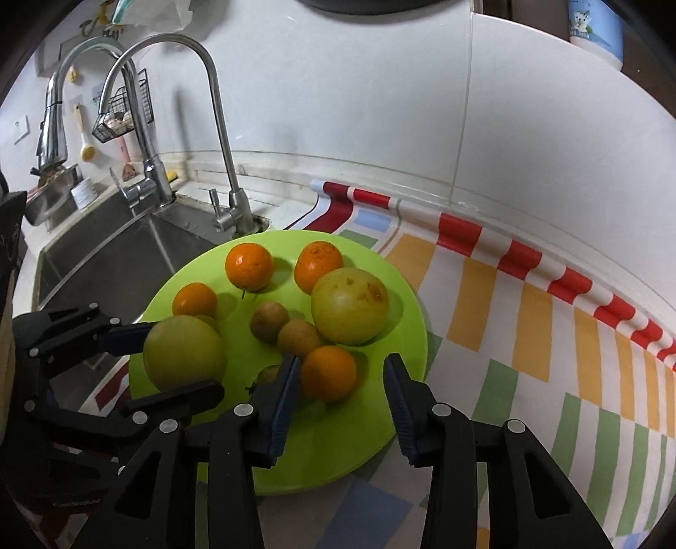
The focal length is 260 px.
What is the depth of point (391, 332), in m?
0.169
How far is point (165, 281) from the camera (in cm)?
26.1
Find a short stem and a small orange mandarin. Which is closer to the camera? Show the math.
Short stem: at (243, 293), depth ≈ 19.9 cm
Small orange mandarin: at (328, 373), depth ≈ 13.2 cm
Compare the depths: 13.2 < 19.9
Answer: small orange mandarin
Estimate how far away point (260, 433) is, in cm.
7.0
